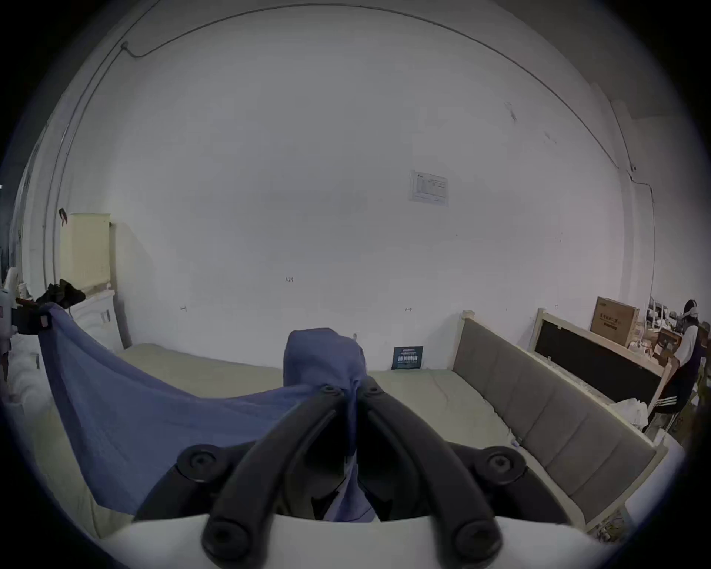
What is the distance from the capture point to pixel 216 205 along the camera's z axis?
859 mm

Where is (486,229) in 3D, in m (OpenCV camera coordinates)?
(0.758, -0.321, 1.040)

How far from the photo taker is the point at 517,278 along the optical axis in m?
1.122

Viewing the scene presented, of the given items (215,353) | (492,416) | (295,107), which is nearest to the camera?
(492,416)

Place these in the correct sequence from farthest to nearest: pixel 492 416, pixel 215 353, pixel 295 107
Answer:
1. pixel 215 353
2. pixel 295 107
3. pixel 492 416

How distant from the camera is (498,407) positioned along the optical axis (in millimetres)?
640

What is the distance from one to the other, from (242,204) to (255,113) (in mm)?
524

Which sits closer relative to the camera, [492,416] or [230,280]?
[492,416]

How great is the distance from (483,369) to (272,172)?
1.361 meters

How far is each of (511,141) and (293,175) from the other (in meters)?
1.426

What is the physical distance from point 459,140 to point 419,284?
874 mm

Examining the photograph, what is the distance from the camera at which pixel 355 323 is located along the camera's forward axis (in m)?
1.047

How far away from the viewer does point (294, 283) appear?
0.975 metres

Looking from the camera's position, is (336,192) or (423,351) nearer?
(336,192)

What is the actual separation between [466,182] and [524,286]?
0.810 metres

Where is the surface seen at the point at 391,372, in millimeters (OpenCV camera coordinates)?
(193, 477, 1071)

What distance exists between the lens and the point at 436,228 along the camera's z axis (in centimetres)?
100.6

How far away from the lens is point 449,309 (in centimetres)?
109.2

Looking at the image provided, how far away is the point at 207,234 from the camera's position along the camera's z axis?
878 mm

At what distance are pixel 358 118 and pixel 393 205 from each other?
0.503 m

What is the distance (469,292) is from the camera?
3.575 ft

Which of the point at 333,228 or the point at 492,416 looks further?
the point at 333,228

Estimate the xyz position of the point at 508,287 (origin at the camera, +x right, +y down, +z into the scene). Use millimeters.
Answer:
(989, 15, 1127)
